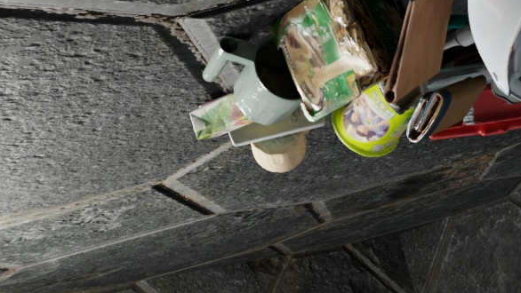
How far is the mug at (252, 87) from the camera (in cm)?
93.9
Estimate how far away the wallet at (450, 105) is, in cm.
111.8
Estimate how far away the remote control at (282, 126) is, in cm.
114.5
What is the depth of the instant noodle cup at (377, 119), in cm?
114.9
